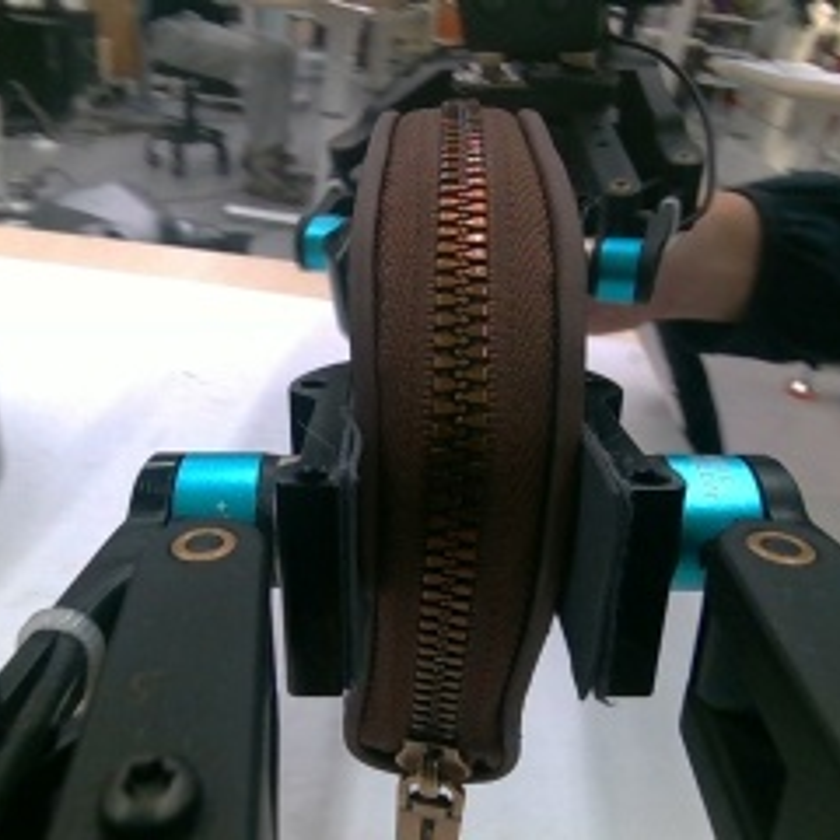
What width must the gripper clear to close on the brown leather pouch?
24 millimeters

please estimate depth for the brown leather pouch
87 millimeters

Report the point-to-point distance between the brown leather pouch located at <467, 232> and the brass zipper located at <428, 761>.
67 millimeters

From the image, estimate how long the brown leather pouch really is.
88 millimeters

